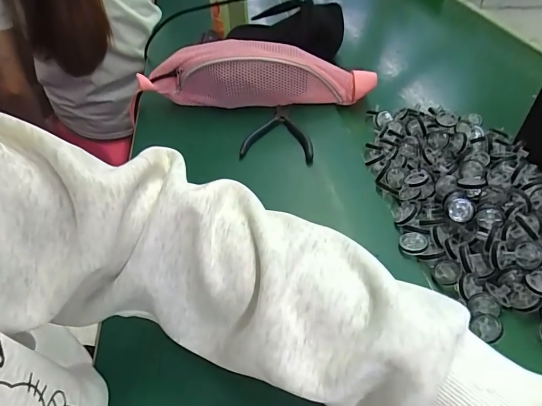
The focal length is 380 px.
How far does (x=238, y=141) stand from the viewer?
53.6 cm

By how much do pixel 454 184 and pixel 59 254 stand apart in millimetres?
367

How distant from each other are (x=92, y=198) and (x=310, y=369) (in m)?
0.156

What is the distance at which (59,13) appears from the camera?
669 millimetres

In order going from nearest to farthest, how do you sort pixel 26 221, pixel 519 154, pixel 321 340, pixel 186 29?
pixel 26 221, pixel 321 340, pixel 519 154, pixel 186 29

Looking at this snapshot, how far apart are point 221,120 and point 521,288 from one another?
1.358 ft

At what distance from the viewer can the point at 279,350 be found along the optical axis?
22.3 centimetres

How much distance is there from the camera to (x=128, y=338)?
30.2cm

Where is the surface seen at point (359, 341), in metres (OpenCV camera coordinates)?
(0.048, 0.076, 0.211)

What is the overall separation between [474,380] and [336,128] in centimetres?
40.5

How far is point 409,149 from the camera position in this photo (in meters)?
0.461

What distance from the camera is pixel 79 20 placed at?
68.6 centimetres

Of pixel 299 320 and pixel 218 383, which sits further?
pixel 218 383

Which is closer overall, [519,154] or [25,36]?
[519,154]

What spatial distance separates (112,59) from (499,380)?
80.5cm

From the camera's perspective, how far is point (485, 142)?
44.5 cm

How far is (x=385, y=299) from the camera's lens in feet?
0.694

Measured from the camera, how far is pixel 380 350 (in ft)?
0.651

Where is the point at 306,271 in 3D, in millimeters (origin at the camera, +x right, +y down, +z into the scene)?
(21, 42, 231)

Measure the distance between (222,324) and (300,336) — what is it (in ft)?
0.222

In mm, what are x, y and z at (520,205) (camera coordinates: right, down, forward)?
(233, 2, 366)

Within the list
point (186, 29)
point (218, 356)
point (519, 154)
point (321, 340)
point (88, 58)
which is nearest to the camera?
point (321, 340)

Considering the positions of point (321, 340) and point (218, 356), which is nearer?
point (321, 340)
